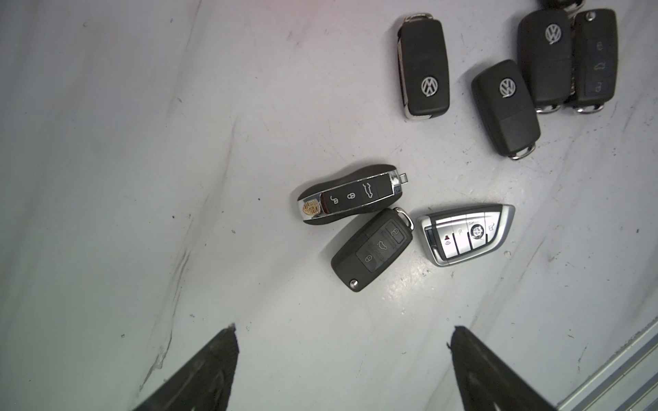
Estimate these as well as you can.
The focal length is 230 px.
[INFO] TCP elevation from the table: 9.2 centimeters
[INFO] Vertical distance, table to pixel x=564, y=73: 1.6 centimeters
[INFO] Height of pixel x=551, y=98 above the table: 1.6 centimeters
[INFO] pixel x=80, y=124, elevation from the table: 0.0 centimeters
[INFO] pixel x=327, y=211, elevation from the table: 1.5 centimeters
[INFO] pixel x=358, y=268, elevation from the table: 1.6 centimeters
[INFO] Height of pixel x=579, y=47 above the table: 1.5 centimeters
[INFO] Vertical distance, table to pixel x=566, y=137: 0.0 centimeters
